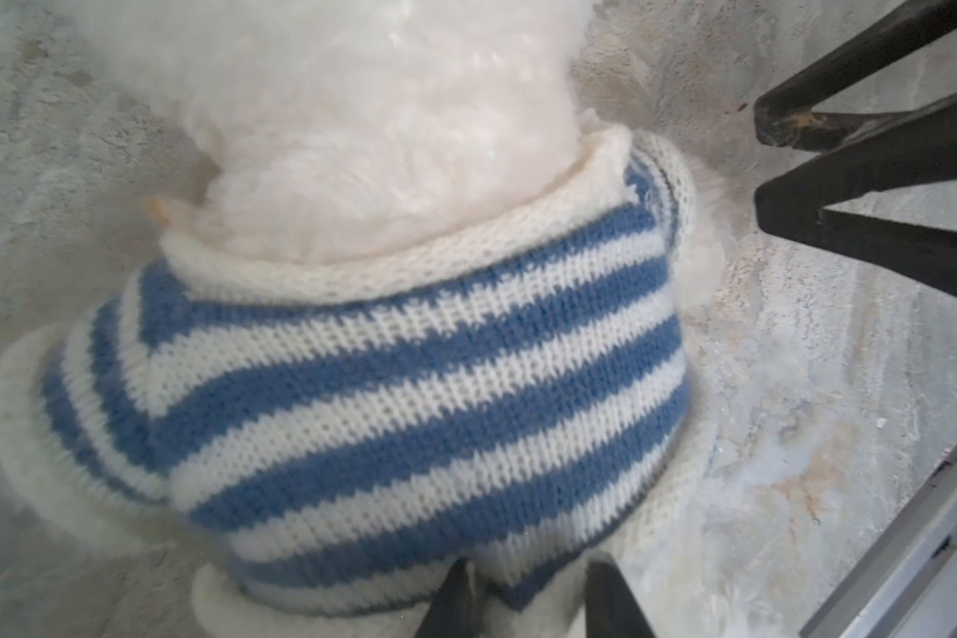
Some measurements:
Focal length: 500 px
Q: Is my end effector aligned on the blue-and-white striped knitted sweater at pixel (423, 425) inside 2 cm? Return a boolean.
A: False
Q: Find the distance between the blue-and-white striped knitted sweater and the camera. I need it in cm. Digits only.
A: 8.8
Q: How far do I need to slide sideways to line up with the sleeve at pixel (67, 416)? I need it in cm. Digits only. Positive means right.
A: -8.8
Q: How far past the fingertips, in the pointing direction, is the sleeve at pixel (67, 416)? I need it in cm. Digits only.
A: 1.7
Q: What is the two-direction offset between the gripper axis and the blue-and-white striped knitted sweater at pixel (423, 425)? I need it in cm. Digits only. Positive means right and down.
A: (-1.8, -2.9)
